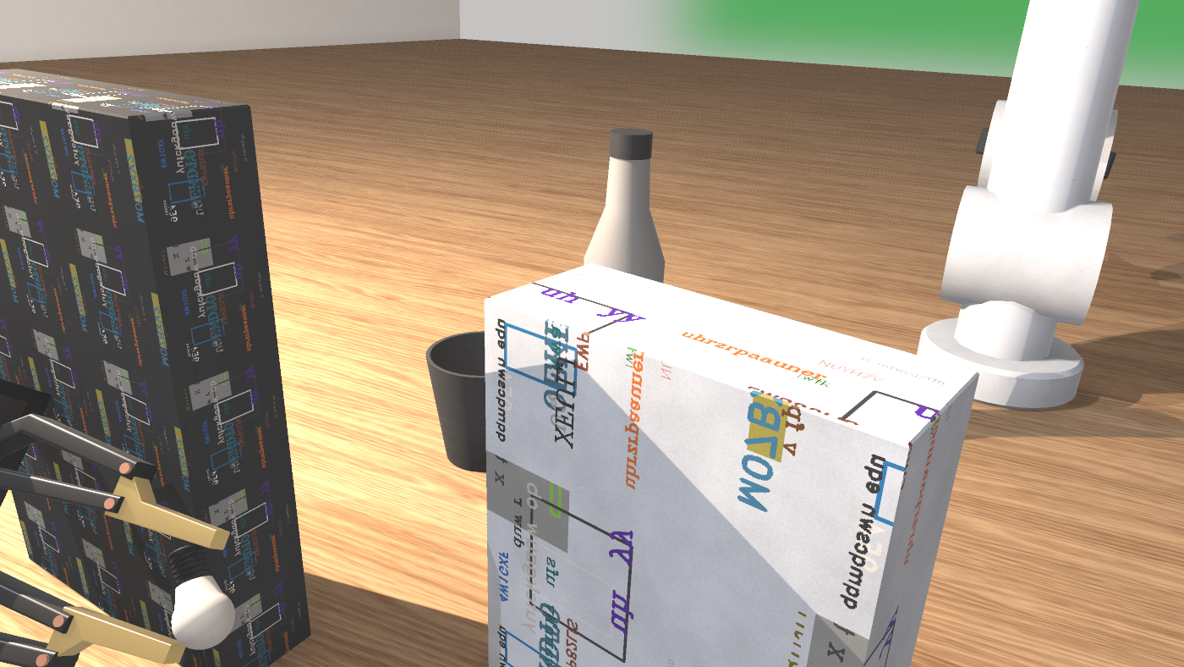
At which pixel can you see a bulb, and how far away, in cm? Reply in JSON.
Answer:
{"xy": [198, 601], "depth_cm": 32.1}

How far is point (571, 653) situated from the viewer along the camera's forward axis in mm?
364

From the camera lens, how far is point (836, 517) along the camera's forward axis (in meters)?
0.26

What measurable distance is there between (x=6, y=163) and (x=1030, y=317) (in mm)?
725

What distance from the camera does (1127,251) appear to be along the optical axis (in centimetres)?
121.1

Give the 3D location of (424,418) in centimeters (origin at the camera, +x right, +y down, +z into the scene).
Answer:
(-13.4, 6.8, 66.5)

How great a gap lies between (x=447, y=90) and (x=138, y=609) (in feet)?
8.26

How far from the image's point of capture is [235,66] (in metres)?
3.23

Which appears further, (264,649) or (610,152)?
(610,152)

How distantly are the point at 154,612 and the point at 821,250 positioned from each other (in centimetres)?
95.3

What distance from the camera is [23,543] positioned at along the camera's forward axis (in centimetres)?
50.1

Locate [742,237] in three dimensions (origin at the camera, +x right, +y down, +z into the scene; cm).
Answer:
(21.7, -13.9, 120.4)

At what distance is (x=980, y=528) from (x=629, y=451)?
35.7 centimetres

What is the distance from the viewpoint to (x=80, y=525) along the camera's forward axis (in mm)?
431

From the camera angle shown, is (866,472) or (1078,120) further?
(1078,120)

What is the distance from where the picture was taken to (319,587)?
1.560 feet

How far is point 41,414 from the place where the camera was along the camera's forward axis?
1.302 feet

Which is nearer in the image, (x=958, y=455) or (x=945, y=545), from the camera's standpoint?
(x=958, y=455)
